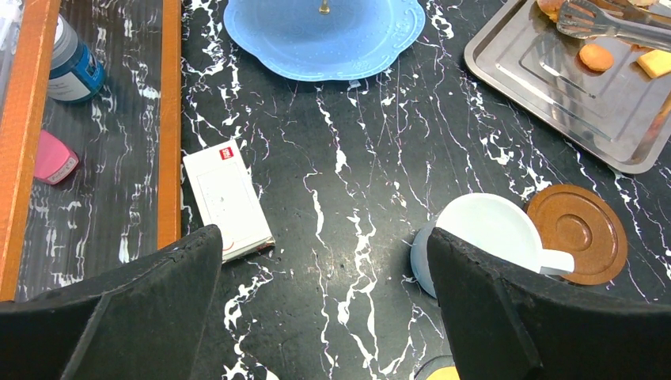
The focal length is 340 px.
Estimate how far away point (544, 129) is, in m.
0.415
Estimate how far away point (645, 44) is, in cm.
37.2
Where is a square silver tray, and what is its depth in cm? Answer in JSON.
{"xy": [607, 108], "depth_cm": 42.9}
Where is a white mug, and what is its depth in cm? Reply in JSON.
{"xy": [481, 217], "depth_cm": 28.4}
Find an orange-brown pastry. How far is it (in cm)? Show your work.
Pixel: (597, 58)
Edge pixels: (584, 46), (608, 69)
Size in pixels = √((608 - 584)² + (69 - 46)²) = 33 px
True size ≈ 4.3 cm
Depth = focal length · true size / size in pixels = 340 · 4.3 / 33 = 44.3 cm
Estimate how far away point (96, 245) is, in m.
0.337
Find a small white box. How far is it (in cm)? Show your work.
Pixel: (229, 206)
Edge pixels: (200, 211), (254, 190)
Size in pixels = √((254 - 200)² + (211 - 190)²) = 58 px
True size ≈ 5.4 cm
Depth = focal length · true size / size in pixels = 340 · 5.4 / 58 = 31.7 cm
